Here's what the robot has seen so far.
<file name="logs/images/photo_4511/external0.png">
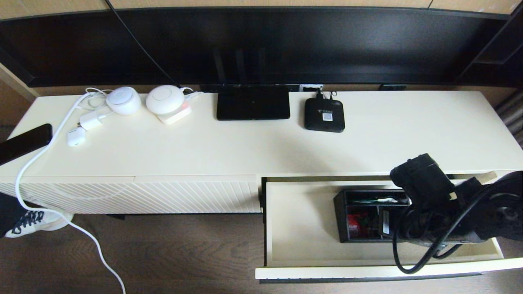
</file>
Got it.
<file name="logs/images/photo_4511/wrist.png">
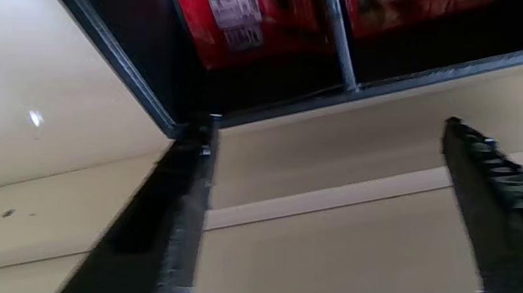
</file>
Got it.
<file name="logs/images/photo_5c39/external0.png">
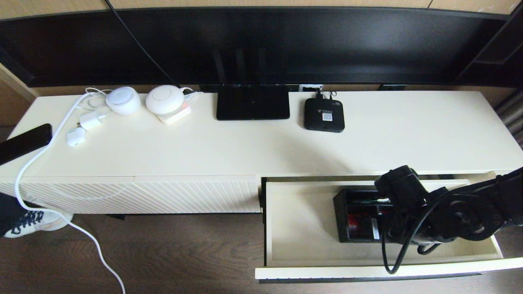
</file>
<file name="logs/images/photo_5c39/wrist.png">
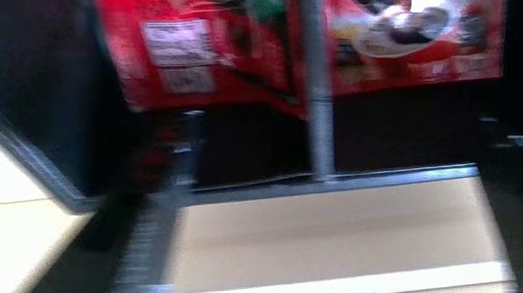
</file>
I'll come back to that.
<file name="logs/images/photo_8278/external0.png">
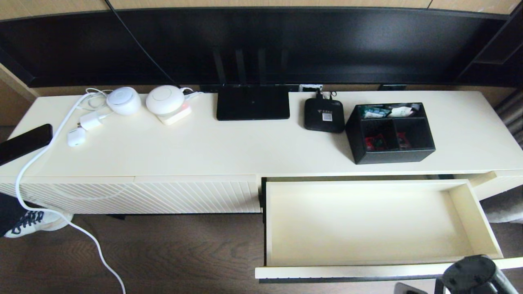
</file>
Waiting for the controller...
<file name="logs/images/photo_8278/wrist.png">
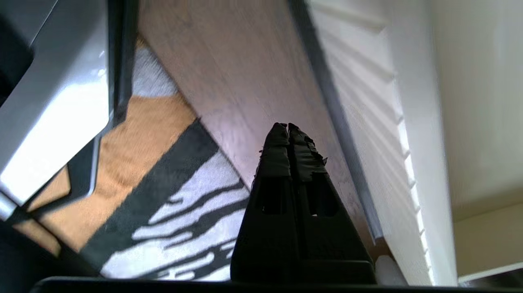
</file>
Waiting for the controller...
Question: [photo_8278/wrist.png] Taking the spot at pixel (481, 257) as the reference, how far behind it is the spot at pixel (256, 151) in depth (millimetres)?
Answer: 338 mm.

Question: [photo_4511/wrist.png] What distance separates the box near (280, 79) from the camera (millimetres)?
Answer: 178 mm.

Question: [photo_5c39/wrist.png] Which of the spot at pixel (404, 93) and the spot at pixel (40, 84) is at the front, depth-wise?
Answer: The spot at pixel (40, 84).

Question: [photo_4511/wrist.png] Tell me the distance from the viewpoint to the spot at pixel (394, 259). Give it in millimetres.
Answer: 159 mm.

